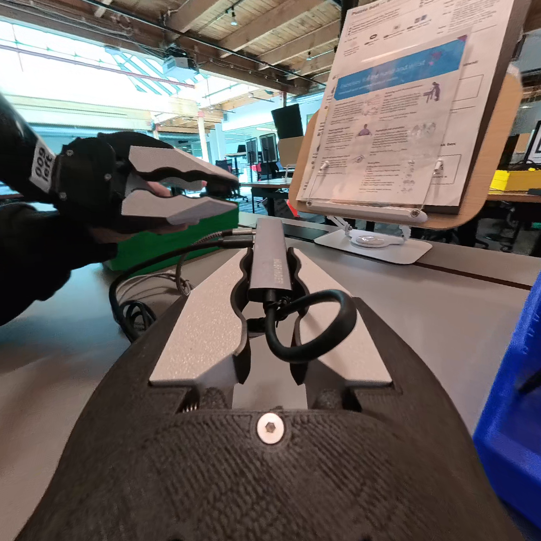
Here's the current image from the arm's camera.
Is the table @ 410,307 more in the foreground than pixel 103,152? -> Nope
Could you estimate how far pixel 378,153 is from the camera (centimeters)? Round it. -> 41 centimeters
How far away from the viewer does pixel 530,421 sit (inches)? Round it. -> 7 inches
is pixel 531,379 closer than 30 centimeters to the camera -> Yep
